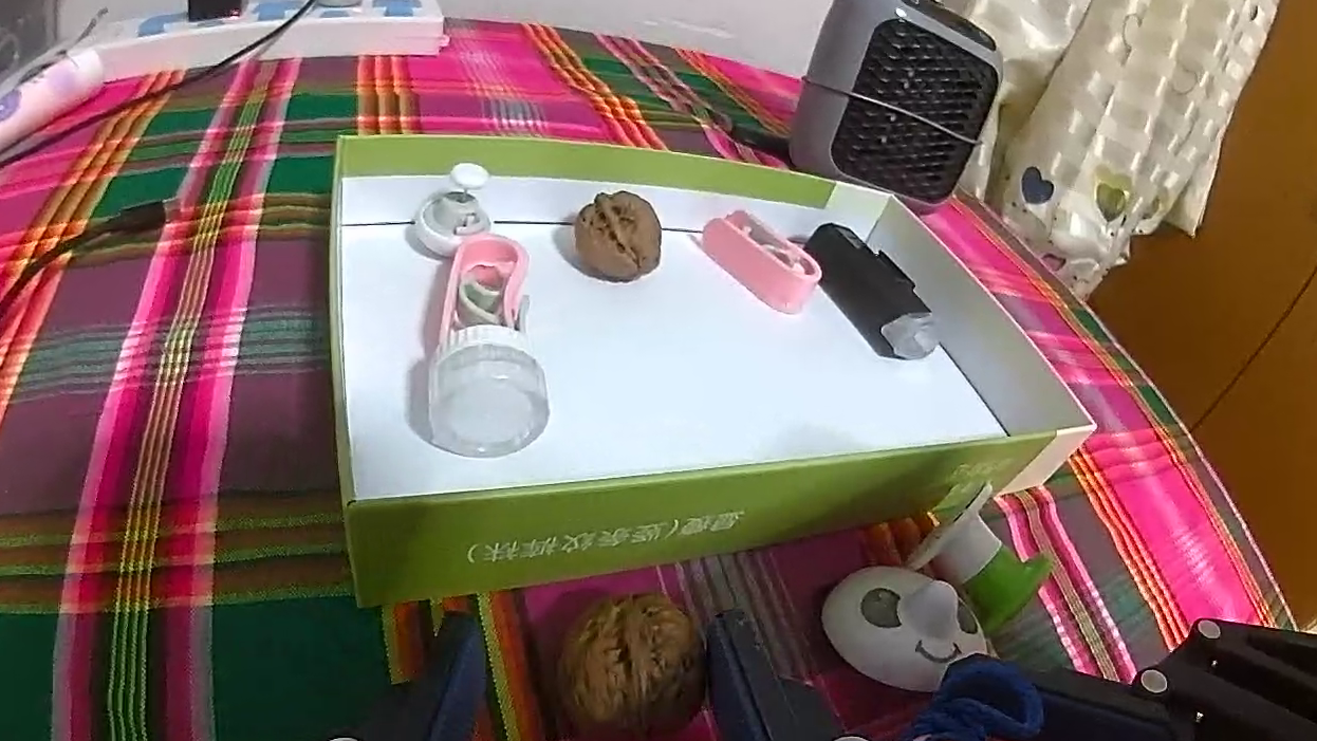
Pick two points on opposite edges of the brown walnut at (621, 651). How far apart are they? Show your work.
True span ≈ 2.6 cm
Edge pixels: (615, 595), (631, 737)
Span in the image = sqrt((631 - 615)^2 + (737 - 595)^2) = 143 px
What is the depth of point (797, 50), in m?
0.585
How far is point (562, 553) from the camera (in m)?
0.128
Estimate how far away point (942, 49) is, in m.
0.257
